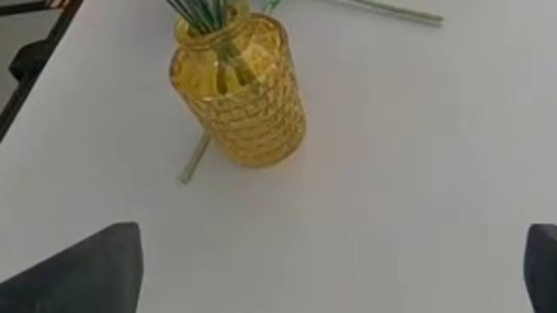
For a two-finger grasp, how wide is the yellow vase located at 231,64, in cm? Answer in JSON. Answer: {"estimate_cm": 6.7}
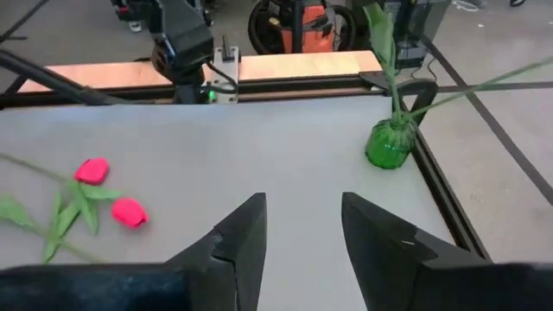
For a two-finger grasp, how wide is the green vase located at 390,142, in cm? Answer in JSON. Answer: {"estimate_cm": 6.2}
